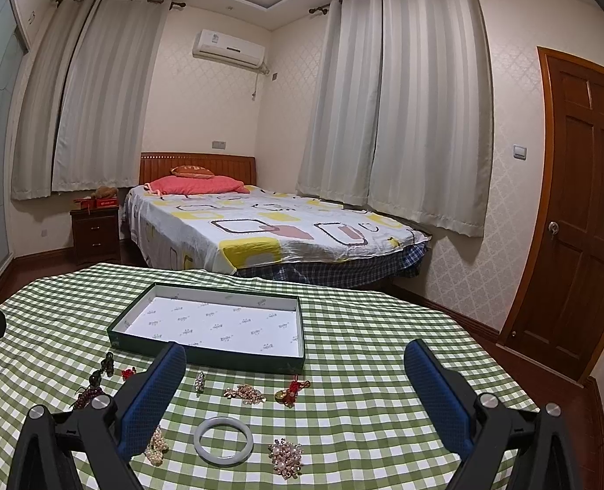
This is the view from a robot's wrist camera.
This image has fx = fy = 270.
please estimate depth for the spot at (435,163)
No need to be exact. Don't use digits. One hundred fifty-five centimetres
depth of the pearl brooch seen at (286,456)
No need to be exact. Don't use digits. Twenty-three centimetres
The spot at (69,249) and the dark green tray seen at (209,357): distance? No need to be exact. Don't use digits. Two hundred fifty-nine centimetres
